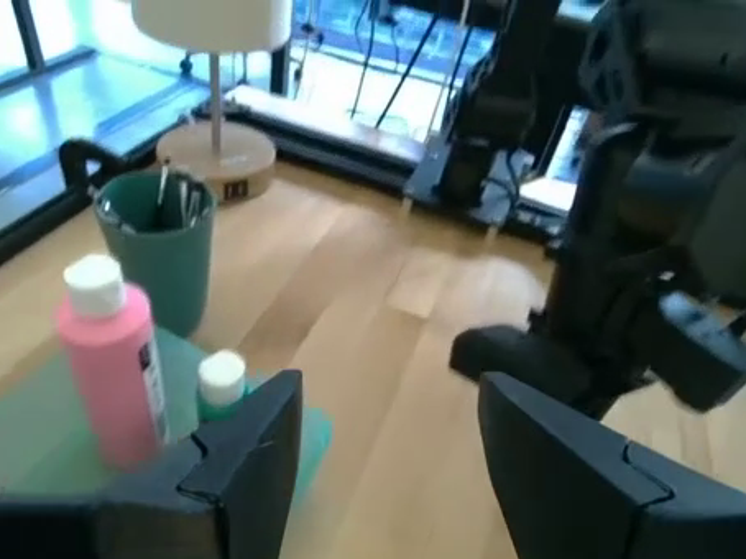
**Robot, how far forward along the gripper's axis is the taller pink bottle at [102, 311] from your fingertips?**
About 159 mm, forward only.

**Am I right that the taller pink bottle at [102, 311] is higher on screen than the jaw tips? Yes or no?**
Yes.

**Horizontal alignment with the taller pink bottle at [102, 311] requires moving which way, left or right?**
Confirmed: left.

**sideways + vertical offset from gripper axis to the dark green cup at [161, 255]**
In the gripper's frame, pointing the fingers straight at the dark green cup at [161, 255] calls for a shift of 138 mm to the left and 43 mm down.

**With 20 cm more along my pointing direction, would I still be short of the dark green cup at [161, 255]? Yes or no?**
Yes

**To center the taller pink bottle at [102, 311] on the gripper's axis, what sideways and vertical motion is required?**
Move the gripper 133 mm to the left and 43 mm down.

